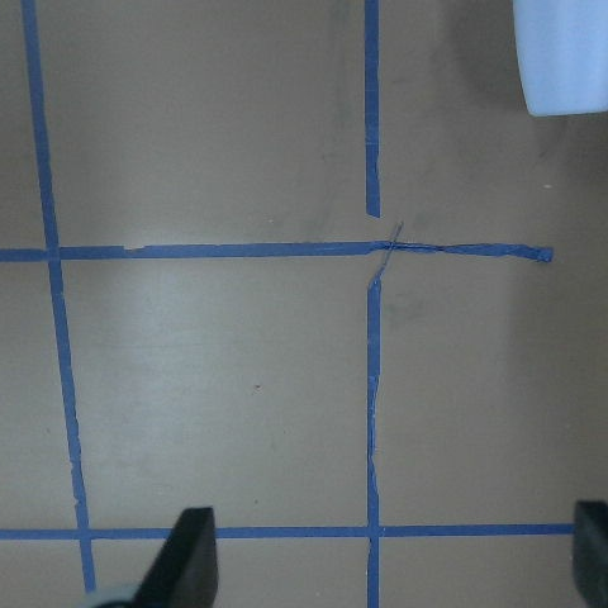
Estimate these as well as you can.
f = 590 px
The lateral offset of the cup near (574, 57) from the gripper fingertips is 12.6 cm right.
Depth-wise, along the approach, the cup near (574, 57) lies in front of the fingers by 22.4 cm.
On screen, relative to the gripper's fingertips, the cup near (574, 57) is higher.
